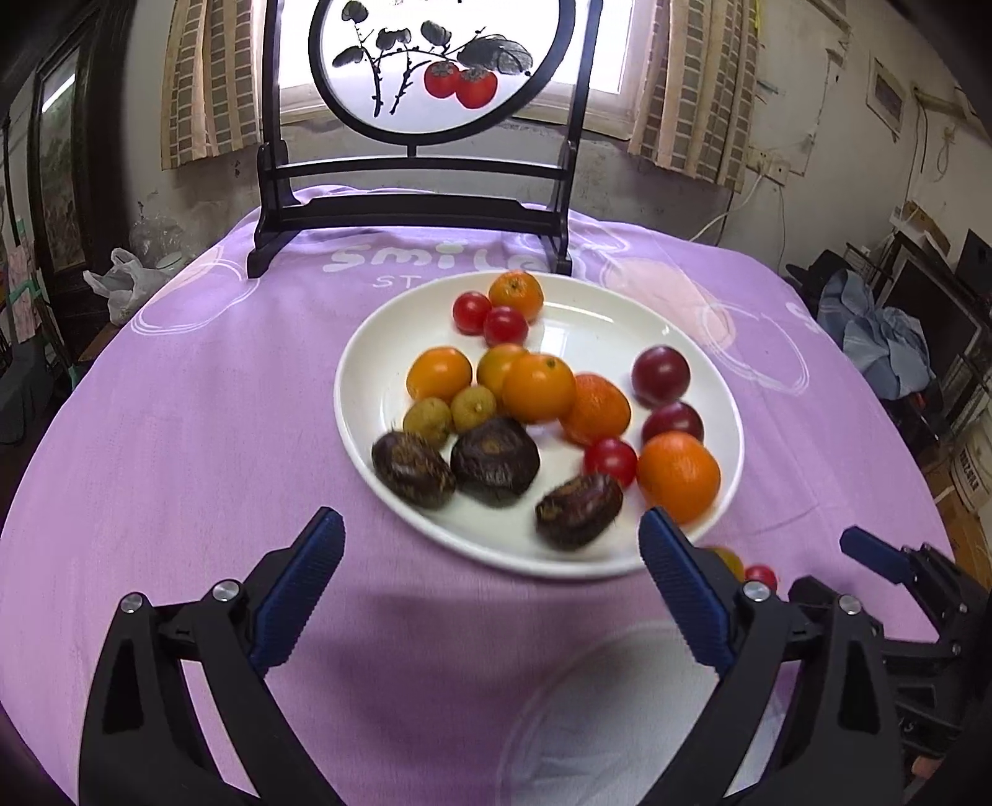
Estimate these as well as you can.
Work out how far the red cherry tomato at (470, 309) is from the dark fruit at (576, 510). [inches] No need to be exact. Close to 7 in.
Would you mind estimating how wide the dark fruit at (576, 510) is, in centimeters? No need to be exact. Maybe 4 cm.
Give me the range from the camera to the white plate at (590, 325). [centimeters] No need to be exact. The depth is 31 cm.
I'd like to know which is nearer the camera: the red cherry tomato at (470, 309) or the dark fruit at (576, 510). Going with the dark fruit.
